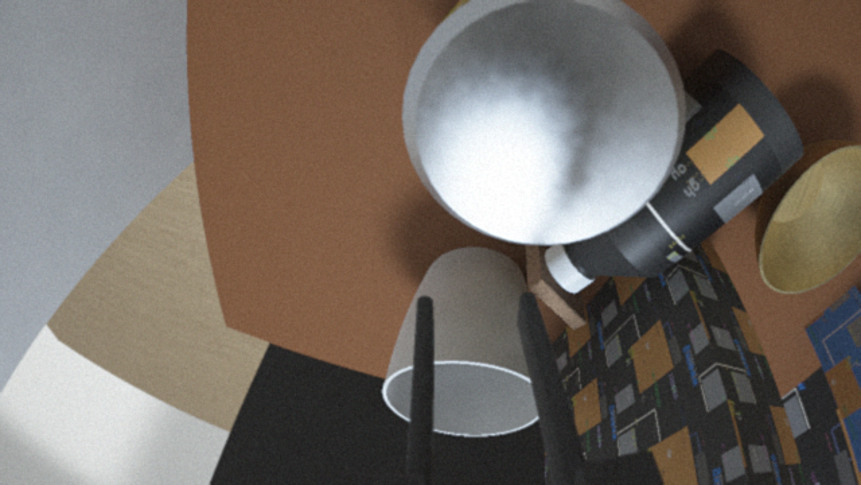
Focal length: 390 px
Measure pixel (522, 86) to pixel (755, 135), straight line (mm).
116
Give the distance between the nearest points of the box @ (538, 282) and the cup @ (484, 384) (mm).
8
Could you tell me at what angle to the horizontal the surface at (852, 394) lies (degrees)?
90
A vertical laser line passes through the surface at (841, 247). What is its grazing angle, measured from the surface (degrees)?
22
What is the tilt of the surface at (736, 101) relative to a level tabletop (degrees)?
51
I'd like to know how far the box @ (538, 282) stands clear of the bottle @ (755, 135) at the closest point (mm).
9
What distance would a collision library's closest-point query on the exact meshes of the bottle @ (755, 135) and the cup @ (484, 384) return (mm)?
27
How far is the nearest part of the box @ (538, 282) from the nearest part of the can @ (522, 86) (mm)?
81
